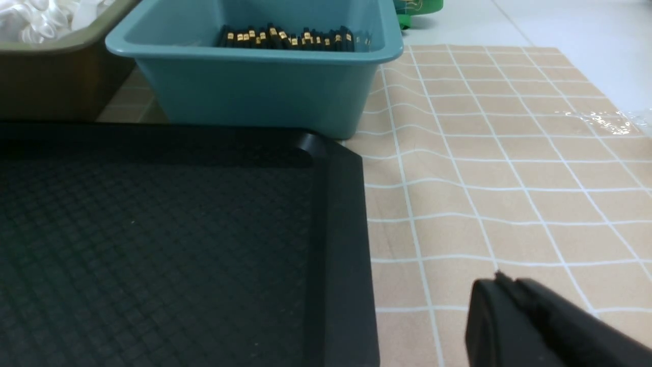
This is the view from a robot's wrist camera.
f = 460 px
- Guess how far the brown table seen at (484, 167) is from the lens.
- It's roughly 15.5in from the lens.
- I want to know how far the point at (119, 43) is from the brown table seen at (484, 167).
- Roughly 12.1in in a straight line.
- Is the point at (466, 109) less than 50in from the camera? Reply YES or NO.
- YES
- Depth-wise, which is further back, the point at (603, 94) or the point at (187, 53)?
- The point at (603, 94), by depth.
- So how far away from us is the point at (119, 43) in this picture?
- About 13.9in.
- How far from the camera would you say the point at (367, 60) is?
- 13.4in.
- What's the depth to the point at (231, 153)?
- 15.5in.
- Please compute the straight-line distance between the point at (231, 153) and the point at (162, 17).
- About 6.1in.
